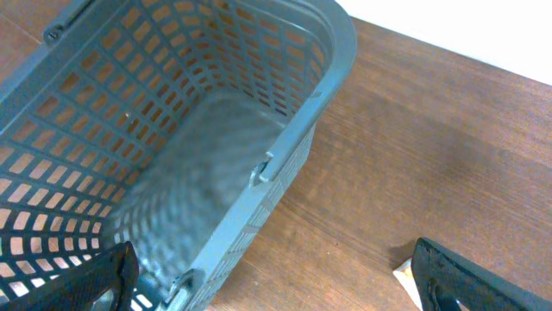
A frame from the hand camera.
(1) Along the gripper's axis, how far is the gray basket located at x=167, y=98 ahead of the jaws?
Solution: 39 cm from the fingertips.
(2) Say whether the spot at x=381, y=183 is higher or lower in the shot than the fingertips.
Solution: In the shot, the spot at x=381, y=183 appears higher than the fingertips.
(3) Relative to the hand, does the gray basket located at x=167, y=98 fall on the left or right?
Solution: Hmm, left.
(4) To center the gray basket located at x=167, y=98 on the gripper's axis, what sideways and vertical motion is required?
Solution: Shift 18 cm to the left and 5 cm down.
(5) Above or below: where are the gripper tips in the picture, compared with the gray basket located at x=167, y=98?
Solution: In the picture, the gripper tips are below the gray basket located at x=167, y=98.
